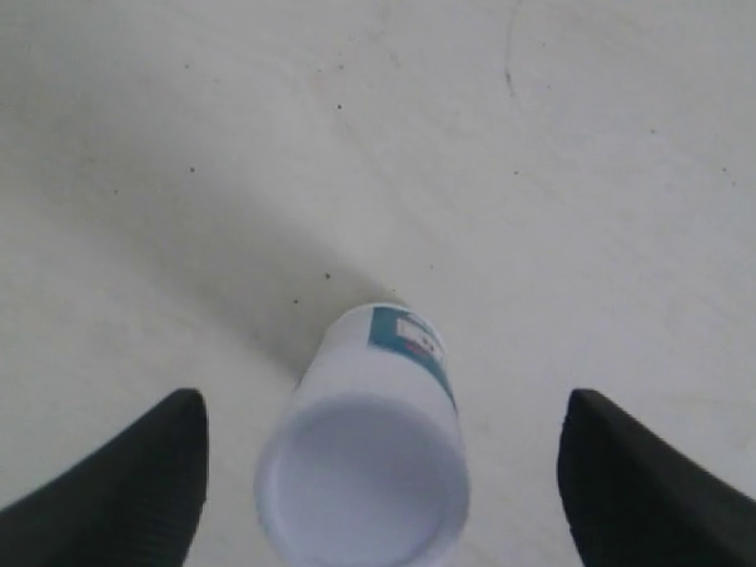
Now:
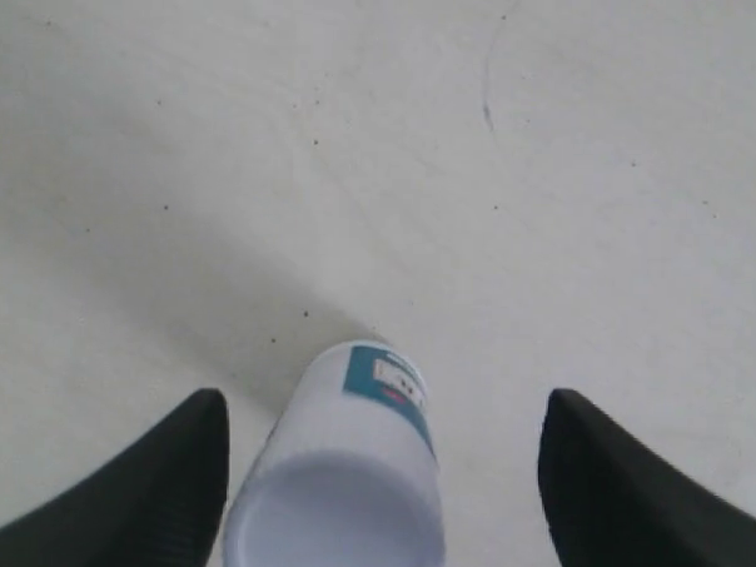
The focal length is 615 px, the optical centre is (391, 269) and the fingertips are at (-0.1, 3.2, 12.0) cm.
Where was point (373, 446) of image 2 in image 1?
[401, 391]
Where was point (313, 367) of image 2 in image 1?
[335, 326]
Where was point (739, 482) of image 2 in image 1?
[748, 447]
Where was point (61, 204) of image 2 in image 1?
[89, 165]
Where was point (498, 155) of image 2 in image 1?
[519, 122]
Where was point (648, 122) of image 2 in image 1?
[668, 90]
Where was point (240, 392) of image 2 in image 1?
[264, 351]
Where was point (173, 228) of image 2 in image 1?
[198, 190]
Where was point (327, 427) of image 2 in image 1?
[355, 374]
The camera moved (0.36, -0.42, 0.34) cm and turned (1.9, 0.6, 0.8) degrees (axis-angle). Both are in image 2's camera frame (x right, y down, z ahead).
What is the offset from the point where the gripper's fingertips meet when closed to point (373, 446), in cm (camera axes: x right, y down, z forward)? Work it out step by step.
Same point in image 1: (401, 391)
Lens distortion: small
With the camera's turn undone = (401, 391) rotated by (-1.9, -0.6, -0.8) degrees = (396, 412)
Shift in y = 412 - 446 = -34 px
Pixels from centre = 412 - 269 = 143 px
Depth = (focal length * move down - pixels from centre * move ahead) / shift = (615 * (-0.42) - 143 * 0.34) / (-34) = (-258.3 - 48.62) / (-34) = -306.92 / (-34) = 9.0 cm
Right of the camera = (x - centre x) * depth / focal length = (373 - 391) * 9.0 / 615 = -0.3 cm
Down from the camera = (y - centre y) * depth / focal length = (446 - 269) * 9.0 / 615 = 2.6 cm
From the fingertips = (right, down, depth) - fingertips = (-0.3, 2.6, 9.0) - (-0.1, 3.2, 12.0) = (-0.2, -0.6, -3.0) cm
Would the fingertips close on that exact spot? maybe
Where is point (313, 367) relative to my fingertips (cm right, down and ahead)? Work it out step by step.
Same point in image 1: (335, 326)
Lens distortion: small
With the camera's turn undone = (335, 326) rotated by (-1.9, -0.6, -0.8) degrees = (329, 348)
Shift in y = 348 - 367 = -19 px
Pixels from centre = 348 - 269 = 79 px
Depth = (focal length * move down - pixels from centre * move ahead) / shift = (615 * (-0.42) - 79 * 0.34) / (-19) = (-258.3 - 26.86) / (-19) = -285.16 / (-19) = 15.0 cm
Right of the camera = (x - centre x) * depth / focal length = (313 - 391) * 15.0 / 615 = -1.9 cm
Down from the camera = (y - centre y) * depth / focal length = (367 - 269) * 15.0 / 615 = 2.4 cm
From the fingertips = (right, down, depth) - fingertips = (-1.9, 2.4, 15.0) - (-0.1, 3.2, 12.0) = (-1.8, -0.8, 3.0) cm
Would the fingertips close on that exact spot? no
